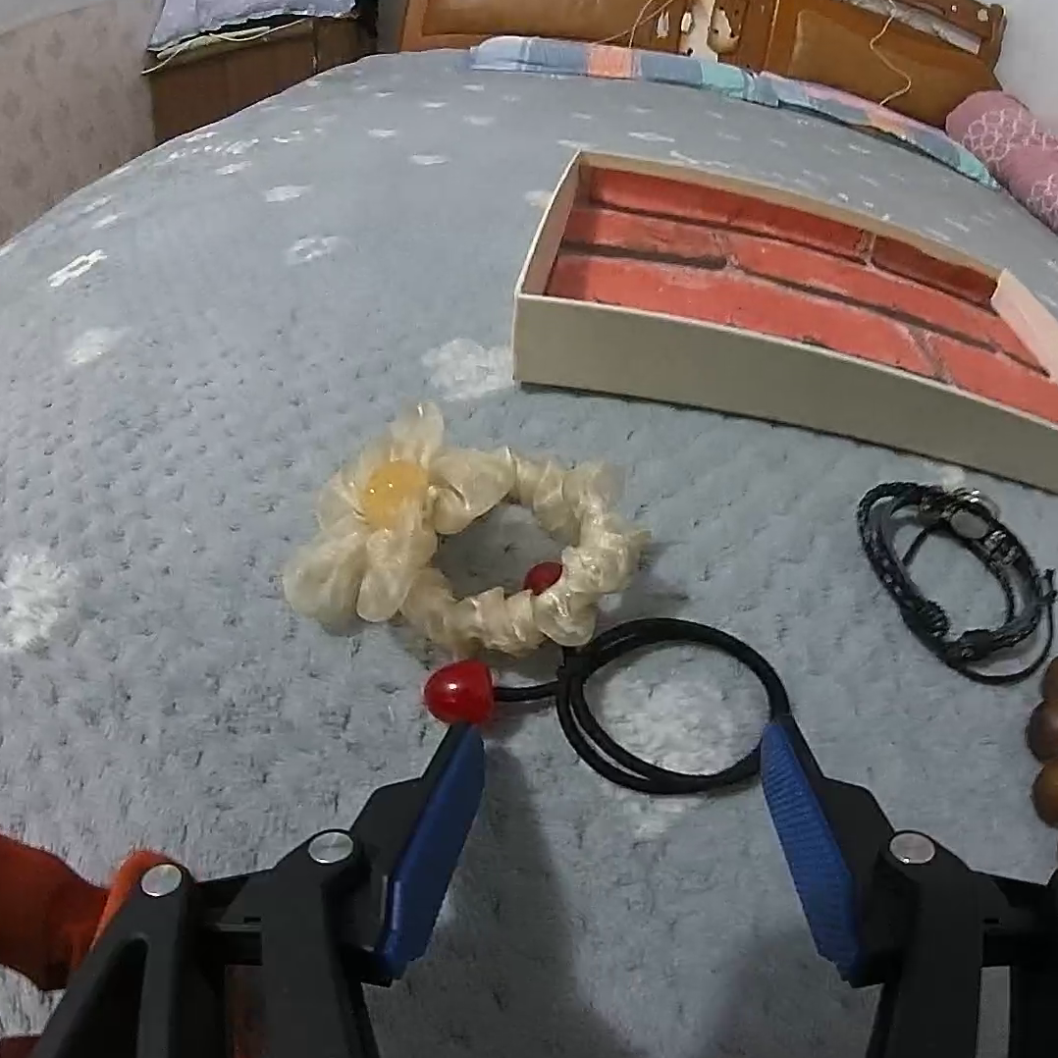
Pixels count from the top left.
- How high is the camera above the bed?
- The camera is at 12.7 cm.
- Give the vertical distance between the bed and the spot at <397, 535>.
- Its height is 1.8 cm.
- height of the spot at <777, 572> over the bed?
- It's 0.0 cm up.
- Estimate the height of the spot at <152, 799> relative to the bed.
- It's 0.0 cm up.
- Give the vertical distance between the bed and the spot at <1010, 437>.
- Its height is 2.2 cm.
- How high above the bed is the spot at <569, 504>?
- Its height is 1.9 cm.
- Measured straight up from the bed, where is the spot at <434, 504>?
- Its height is 2.1 cm.
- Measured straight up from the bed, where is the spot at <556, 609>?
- Its height is 1.6 cm.
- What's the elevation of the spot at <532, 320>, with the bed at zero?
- It's 2.8 cm up.
